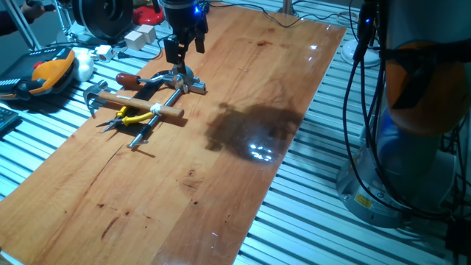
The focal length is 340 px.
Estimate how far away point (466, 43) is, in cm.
45.1
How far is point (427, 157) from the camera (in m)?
0.648
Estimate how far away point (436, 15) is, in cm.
44.7
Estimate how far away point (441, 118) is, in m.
0.487
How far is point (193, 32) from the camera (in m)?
0.782
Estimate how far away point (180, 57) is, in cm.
76.6
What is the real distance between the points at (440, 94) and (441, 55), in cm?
5.4
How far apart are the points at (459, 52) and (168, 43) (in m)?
0.530
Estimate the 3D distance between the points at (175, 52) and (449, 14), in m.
0.506
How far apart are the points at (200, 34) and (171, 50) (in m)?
0.101
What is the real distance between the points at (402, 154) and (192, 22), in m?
0.504
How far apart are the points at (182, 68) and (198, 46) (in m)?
0.093
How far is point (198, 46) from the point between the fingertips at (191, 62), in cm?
4.7
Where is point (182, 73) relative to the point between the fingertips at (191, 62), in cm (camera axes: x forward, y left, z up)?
-3.2, 1.7, -3.3
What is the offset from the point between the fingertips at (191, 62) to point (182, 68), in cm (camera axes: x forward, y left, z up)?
-4.4, 1.7, -2.3
